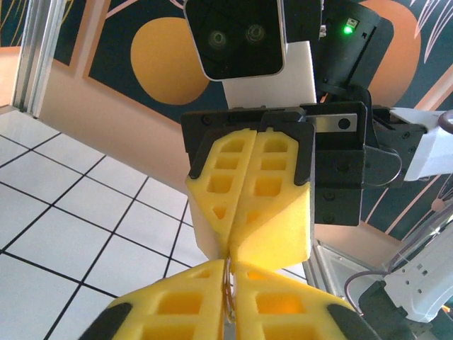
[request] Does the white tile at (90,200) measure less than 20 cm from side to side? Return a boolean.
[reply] True
